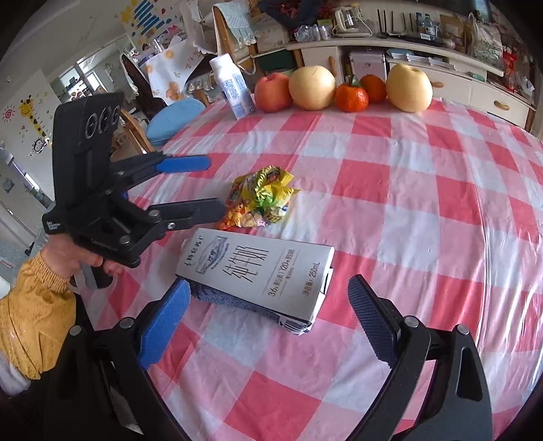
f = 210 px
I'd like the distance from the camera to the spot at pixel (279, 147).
approximately 27.3 centimetres
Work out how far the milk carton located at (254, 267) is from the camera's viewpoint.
approximately 14.2 centimetres
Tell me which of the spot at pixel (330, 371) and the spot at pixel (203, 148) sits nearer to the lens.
the spot at pixel (330, 371)
